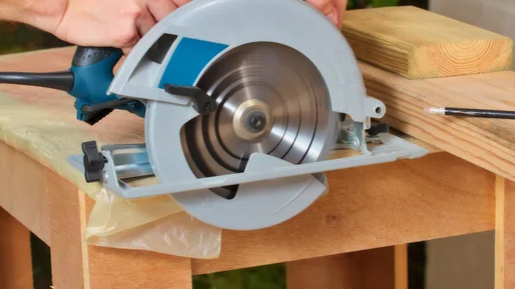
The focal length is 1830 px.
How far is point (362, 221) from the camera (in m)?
1.838
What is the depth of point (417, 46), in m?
1.919
